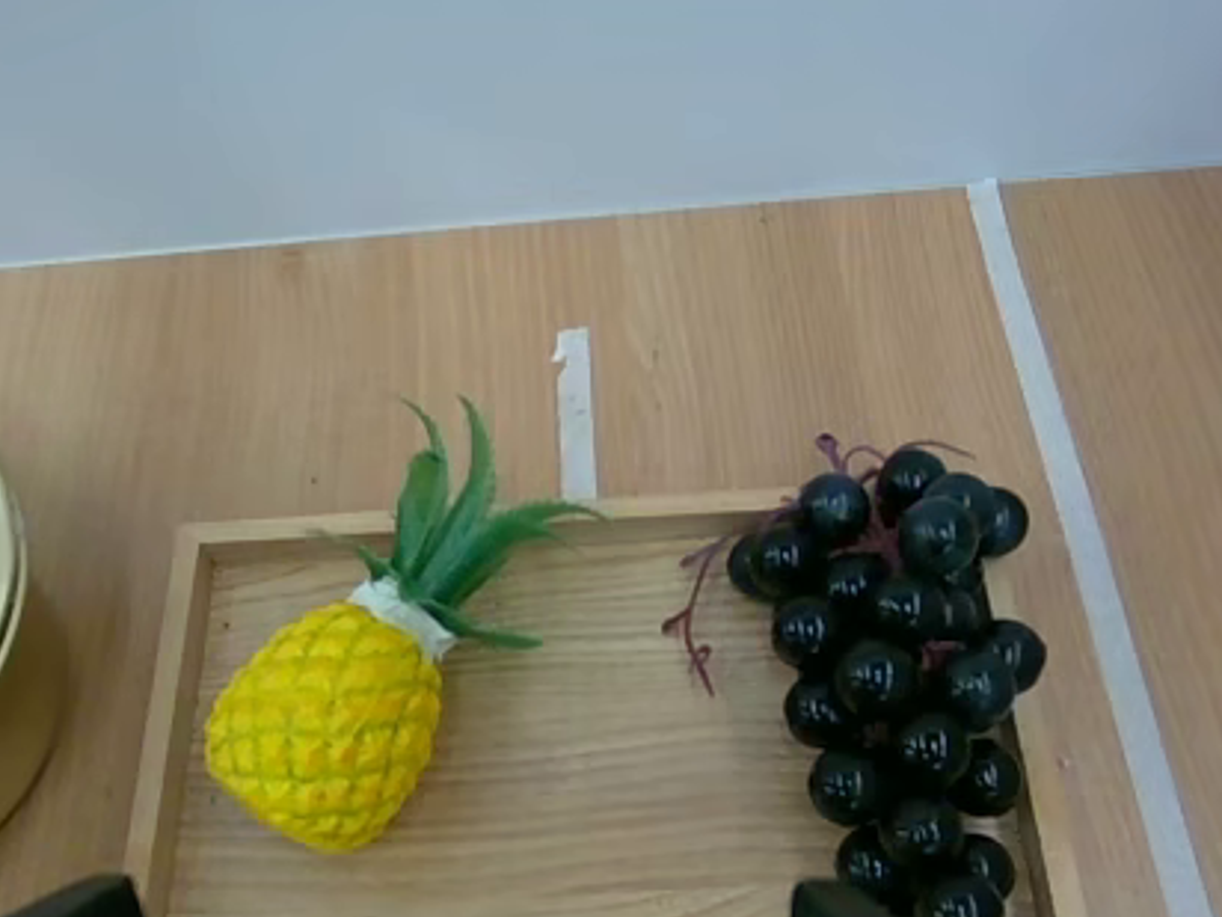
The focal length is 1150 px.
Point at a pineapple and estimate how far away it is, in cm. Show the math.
Position in the image: (324, 725)
Edge pixels: (277, 827), (494, 490)
Apparent span = sqrt((494 - 277)**2 + (827 - 490)**2) = 401 px
Real span ~ 11.0 cm
Depth = focal length * real span / apparent span = 1150 * 11.0 / 401 = 31.5 cm
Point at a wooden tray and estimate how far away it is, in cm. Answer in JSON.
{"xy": [606, 835], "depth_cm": 33.2}
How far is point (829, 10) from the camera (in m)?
0.382
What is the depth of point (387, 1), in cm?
37.3
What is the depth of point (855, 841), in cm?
30.3
